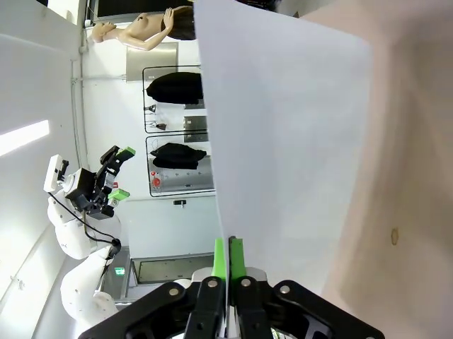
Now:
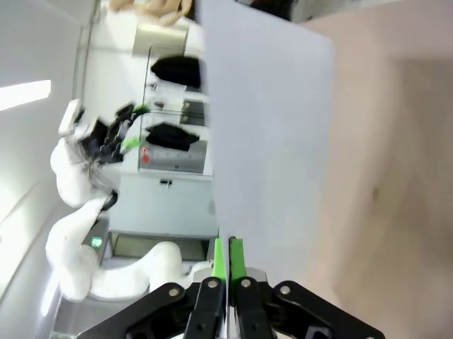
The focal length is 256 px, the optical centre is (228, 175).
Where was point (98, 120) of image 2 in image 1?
[84, 169]
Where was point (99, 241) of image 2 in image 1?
[122, 271]
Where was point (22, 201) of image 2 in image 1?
[38, 243]
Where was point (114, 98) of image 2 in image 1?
[115, 126]
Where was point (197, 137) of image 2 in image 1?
[204, 153]
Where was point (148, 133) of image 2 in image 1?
[154, 156]
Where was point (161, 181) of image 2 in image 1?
[174, 203]
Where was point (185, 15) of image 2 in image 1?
[169, 34]
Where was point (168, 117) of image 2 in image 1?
[172, 138]
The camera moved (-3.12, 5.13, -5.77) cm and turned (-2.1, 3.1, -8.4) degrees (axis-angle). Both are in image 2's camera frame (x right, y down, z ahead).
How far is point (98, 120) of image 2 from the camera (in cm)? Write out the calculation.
Same point in image 1: (84, 169)
Lens distortion: too large to triangulate
Depth by eye ≈ 49.9 cm
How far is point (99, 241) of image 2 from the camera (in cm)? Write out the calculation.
Same point in image 1: (122, 271)
Lens distortion: too large to triangulate
Depth by eye ≈ 430.9 cm
